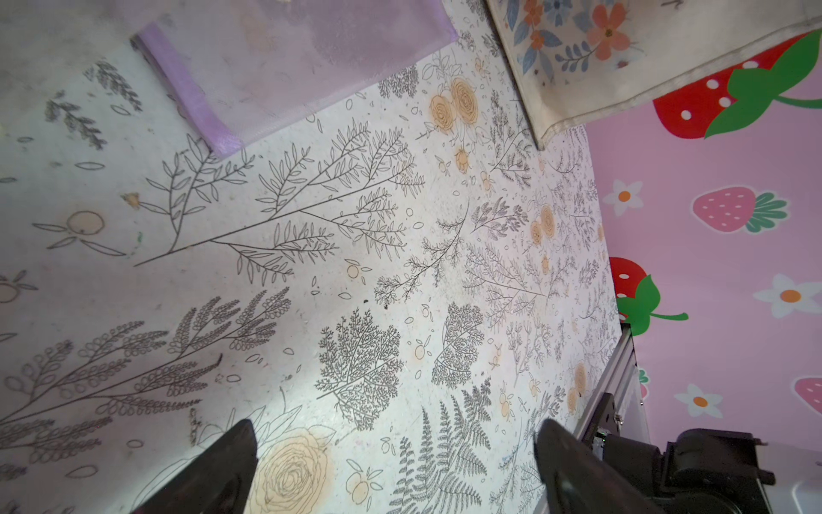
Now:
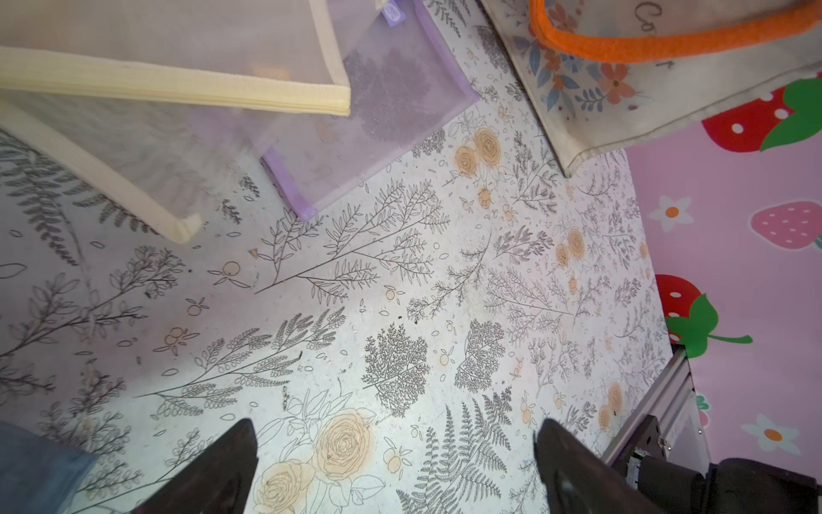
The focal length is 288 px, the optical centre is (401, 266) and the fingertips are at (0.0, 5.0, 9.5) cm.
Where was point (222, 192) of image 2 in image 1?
[65, 90]
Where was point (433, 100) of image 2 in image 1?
[405, 28]
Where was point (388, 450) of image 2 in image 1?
[352, 475]
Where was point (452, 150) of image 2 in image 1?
[427, 97]
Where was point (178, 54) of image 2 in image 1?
out of view
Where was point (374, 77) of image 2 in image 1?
out of view
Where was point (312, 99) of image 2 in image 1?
out of view
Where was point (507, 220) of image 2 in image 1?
[484, 189]
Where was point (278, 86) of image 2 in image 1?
out of view
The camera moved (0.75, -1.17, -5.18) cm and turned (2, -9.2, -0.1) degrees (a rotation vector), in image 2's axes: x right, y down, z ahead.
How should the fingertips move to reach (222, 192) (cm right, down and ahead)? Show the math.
Same point in image 1: (65, 90)
Lens distortion: small
With the camera's turn undone = (65, 90) rotated by (-2, 9.2, 0.1) degrees = (162, 127)
Shift in y = 127 − 192 = -65 px
Pixels from centre = 127 − 266 = -139 px
Depth = (focal length × move down − pixels from centre × move ahead) / shift = (288 × (-1.17) − (-139) × (-5.18)) / (-65) = (-336.96 − 720.02) / (-65) = -1056.98 / (-65) = 16.3 cm
Right of the camera ≈ -10.1 cm
Down from the camera ≈ -4.0 cm
From the fingertips = (right, down, depth) − fingertips = (-10.1, -4.0, 16.3) − (0.0, 5.0, 9.5) = (-10.1, -9.0, 6.8) cm
Between the fingers? no
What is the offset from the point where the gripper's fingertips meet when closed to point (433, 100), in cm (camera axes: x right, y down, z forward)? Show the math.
Same point in image 1: (405, 28)
Lens distortion: small
With the camera's turn undone = (405, 28) rotated by (-2, 9.2, 0.1) degrees = (451, 41)
Shift in y = 41 − 100 = -59 px
Pixels from centre = 41 − 266 = -225 px
Depth = (focal length × move down − pixels from centre × move ahead) / shift = (288 × (-1.17) − (-225) × (-5.18)) / (-59) = (-336.96 − 1165.5) / (-59) = -1502.46 / (-59) = 25.5 cm
Right of the camera ≈ 2.9 cm
Down from the camera ≈ -13.8 cm
From the fingertips = (right, down, depth) − fingertips = (2.9, -13.8, 25.5) − (0.0, 5.0, 9.5) = (2.9, -18.8, 16.0) cm
Between the fingers? no
